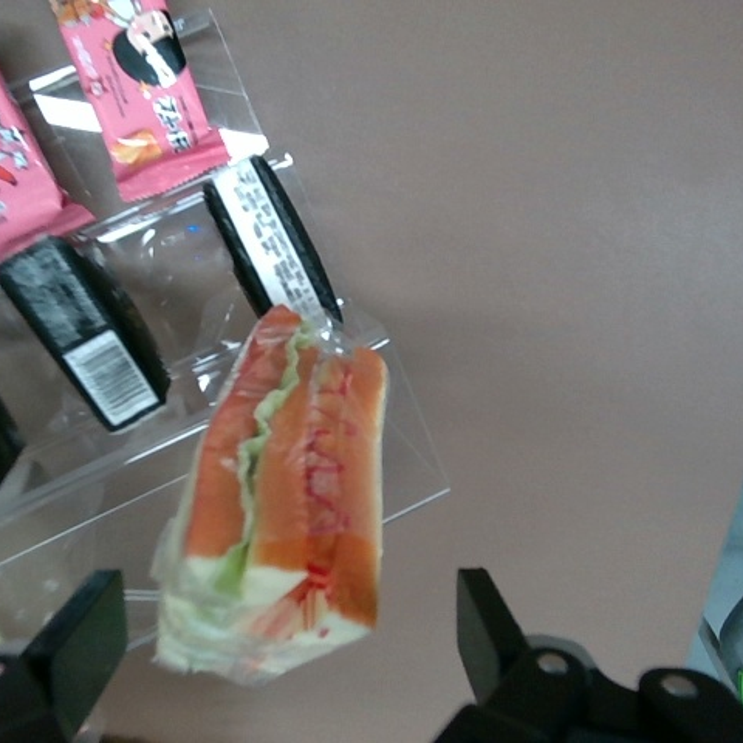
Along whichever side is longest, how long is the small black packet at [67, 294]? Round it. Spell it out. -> Three inches.
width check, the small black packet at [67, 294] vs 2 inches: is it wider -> No.
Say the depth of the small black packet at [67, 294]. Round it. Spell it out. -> Eight inches.
